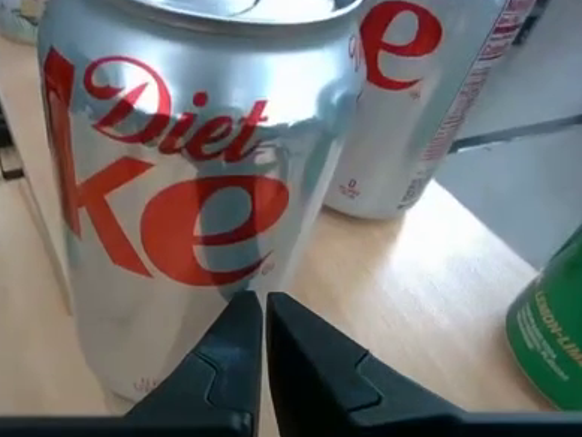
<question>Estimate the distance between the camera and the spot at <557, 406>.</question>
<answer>6.9 inches.</answer>
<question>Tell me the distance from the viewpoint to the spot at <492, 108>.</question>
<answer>104.0 inches.</answer>
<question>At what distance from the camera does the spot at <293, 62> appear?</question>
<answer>3.5 inches.</answer>
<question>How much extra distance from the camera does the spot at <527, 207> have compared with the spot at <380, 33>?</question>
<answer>74.8 inches.</answer>
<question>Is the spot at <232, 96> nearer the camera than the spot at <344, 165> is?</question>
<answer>Yes.</answer>
